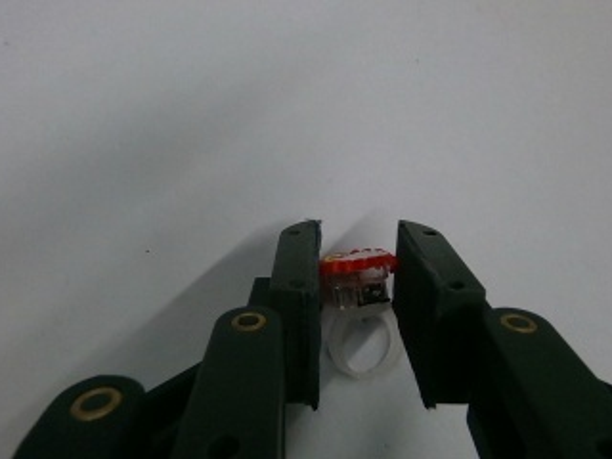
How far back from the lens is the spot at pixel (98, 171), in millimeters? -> ~119 millimeters
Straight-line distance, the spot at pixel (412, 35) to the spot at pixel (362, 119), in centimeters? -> ~4.5 centimeters
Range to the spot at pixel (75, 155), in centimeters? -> ~11.9 centimeters
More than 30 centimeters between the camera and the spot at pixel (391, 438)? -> no
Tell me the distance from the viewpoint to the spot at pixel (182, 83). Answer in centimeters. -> ~13.2 centimeters
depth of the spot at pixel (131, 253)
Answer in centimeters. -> ~11.4 centimeters
